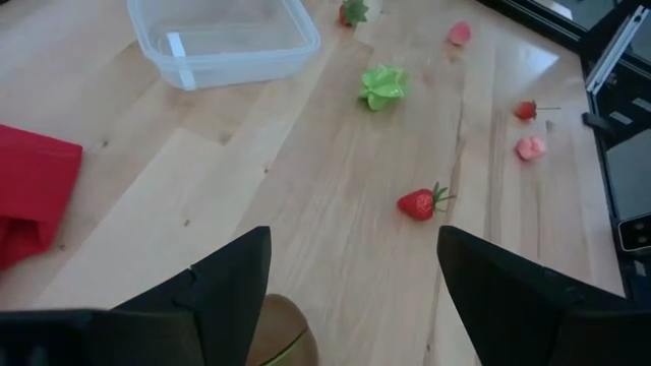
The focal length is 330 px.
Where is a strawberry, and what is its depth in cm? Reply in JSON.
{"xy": [417, 203], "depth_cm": 31.9}
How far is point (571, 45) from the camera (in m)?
0.638
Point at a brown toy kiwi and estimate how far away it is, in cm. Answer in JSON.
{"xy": [283, 346], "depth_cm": 20.6}
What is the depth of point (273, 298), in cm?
23.1
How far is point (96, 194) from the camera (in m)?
0.259
